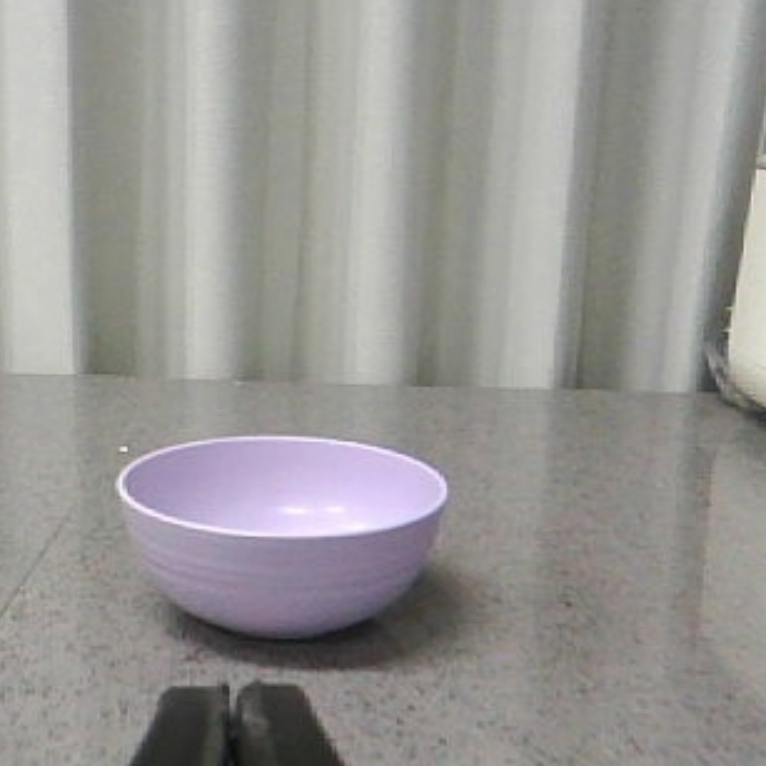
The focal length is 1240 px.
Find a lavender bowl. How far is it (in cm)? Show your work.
Pixel: (278, 537)
Edges: (130, 537), (432, 537)
Size in pixels = 432 - 130 = 302 px
Real size ~ 11.3 cm
Depth = focal length * real size / size in pixels = 1240 * 11.3 / 302 = 46.4 cm
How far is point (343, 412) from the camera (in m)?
0.835
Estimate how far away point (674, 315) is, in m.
0.919
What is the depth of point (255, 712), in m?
0.110
